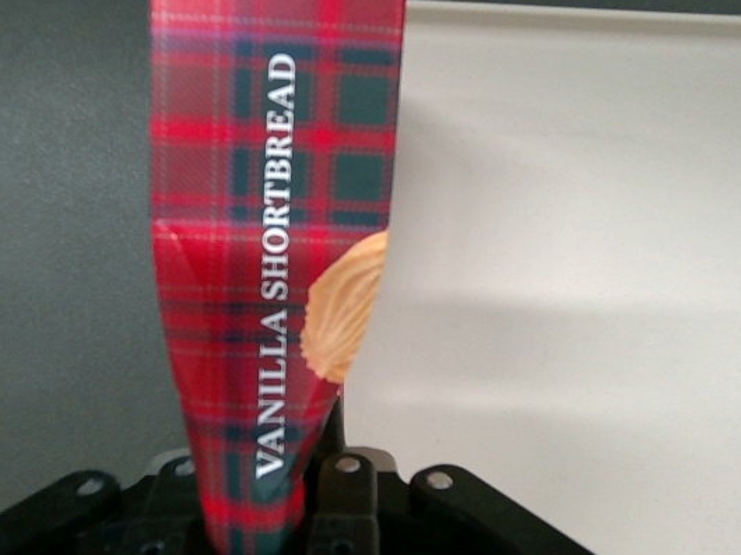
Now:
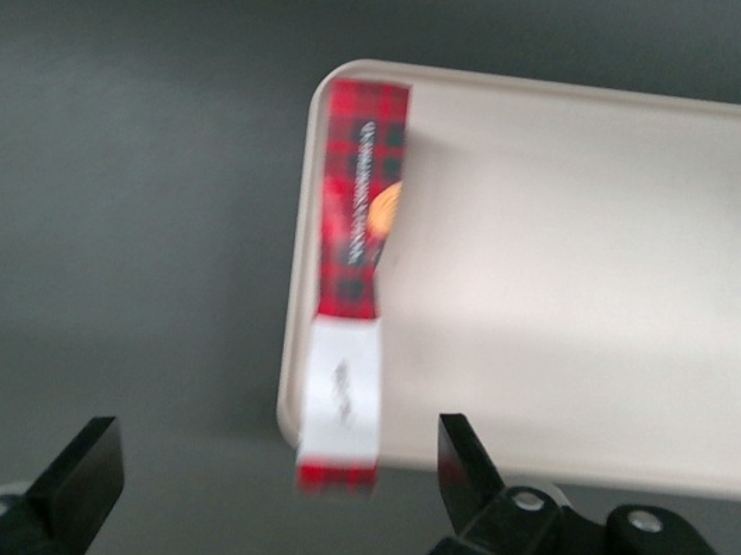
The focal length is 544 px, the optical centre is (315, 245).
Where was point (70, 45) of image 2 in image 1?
out of view
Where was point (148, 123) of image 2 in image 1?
out of view
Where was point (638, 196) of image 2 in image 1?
[739, 174]
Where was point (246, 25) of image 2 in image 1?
out of view
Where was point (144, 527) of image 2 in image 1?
out of view
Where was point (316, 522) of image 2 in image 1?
out of view
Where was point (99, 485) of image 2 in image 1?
on the gripper
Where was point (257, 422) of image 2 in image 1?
out of view
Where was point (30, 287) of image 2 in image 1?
out of view
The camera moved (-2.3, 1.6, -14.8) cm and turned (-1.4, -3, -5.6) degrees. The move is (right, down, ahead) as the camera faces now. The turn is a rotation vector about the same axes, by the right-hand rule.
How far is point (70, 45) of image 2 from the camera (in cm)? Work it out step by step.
Same point in image 1: out of view, so can't triangulate
Estimated depth ≈ 36.1 cm
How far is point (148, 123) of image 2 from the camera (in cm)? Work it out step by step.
Same point in image 1: out of view, so can't triangulate
Estimated depth ≈ 36.4 cm
